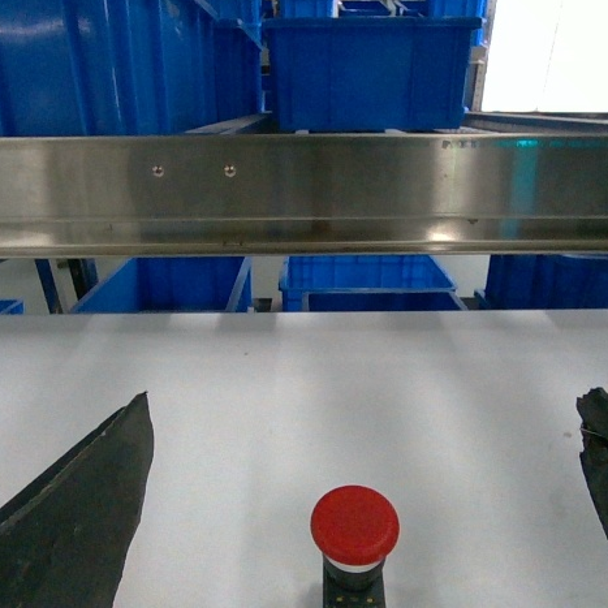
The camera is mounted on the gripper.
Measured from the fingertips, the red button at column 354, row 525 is 6 inches away.
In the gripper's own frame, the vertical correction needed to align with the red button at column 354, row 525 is 5 inches down.
